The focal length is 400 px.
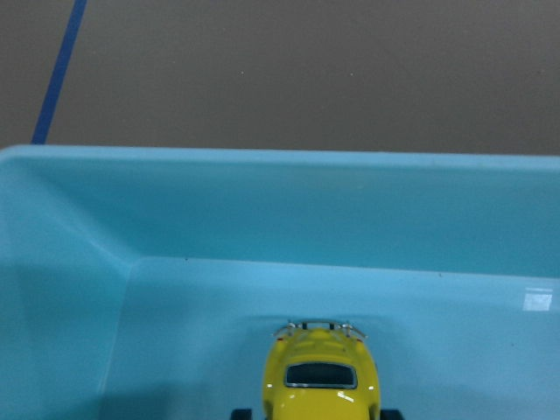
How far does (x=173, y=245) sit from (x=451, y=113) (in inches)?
7.02

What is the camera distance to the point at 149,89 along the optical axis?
27.3cm

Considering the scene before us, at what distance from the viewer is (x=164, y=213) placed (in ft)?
0.57

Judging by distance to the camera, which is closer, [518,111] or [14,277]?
[14,277]

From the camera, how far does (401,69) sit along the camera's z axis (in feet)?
0.85

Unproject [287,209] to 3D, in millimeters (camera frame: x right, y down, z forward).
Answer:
(3, 0, 159)

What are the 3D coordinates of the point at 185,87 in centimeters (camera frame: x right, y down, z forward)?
(-6.4, -8.1, 27.0)

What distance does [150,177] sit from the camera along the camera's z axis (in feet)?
0.47

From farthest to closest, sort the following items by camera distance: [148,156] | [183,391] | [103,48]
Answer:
1. [103,48]
2. [183,391]
3. [148,156]

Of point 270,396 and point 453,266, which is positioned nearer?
point 270,396

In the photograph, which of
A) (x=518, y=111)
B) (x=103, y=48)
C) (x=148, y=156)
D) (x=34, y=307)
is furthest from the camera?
(x=103, y=48)

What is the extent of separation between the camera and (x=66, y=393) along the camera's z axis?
177 mm

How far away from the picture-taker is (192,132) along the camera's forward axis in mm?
256

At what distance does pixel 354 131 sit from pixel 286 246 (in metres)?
0.09

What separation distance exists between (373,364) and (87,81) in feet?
0.85

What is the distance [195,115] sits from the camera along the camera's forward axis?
26.1 cm

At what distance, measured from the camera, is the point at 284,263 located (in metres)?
0.21

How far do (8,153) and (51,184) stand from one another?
1.9 cm

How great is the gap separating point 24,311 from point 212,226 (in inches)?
3.11

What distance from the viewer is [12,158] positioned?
0.452ft

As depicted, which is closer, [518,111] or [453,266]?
[453,266]

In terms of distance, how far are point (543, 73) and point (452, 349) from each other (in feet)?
0.58

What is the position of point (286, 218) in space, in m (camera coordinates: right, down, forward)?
(0.003, 0.004, 0.166)
